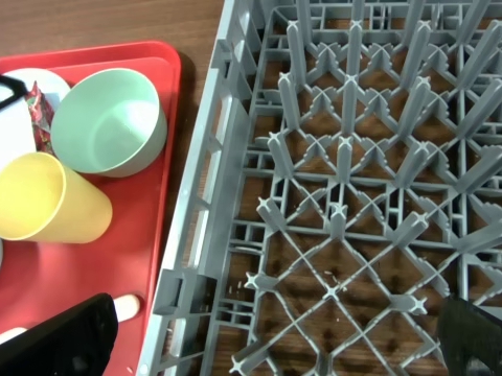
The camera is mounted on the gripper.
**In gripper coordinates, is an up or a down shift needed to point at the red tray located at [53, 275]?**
down

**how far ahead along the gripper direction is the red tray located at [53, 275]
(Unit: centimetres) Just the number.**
20.3

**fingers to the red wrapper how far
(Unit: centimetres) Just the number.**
41.5

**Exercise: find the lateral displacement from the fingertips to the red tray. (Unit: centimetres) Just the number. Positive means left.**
+23.1

